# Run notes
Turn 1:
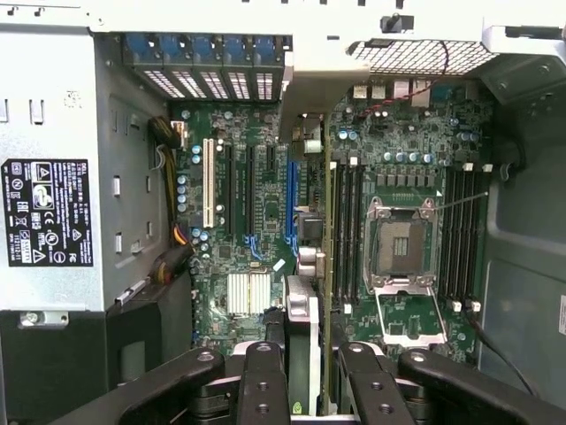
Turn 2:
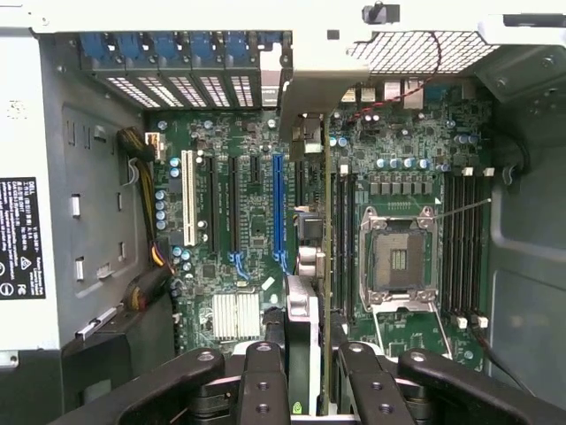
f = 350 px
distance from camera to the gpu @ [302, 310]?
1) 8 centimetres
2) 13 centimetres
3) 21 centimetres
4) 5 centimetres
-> 2) 13 centimetres
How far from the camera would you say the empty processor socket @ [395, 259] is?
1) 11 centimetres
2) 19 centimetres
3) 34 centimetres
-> 3) 34 centimetres
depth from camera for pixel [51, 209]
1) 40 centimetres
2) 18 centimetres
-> 2) 18 centimetres
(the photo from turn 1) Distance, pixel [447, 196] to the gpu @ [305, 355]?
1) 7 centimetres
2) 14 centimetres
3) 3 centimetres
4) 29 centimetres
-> 4) 29 centimetres
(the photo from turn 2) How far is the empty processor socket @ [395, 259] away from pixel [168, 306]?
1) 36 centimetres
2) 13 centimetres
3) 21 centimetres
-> 3) 21 centimetres
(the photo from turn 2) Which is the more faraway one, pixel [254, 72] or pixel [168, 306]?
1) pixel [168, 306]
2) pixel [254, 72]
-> 1) pixel [168, 306]
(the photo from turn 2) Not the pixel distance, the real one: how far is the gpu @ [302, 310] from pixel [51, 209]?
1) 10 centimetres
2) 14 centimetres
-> 2) 14 centimetres
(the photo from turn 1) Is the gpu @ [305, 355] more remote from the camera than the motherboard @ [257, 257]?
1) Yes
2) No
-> 2) No
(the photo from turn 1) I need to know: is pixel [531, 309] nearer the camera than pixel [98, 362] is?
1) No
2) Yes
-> 1) No
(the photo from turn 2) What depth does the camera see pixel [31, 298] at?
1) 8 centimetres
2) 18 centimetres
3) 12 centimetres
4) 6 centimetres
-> 2) 18 centimetres
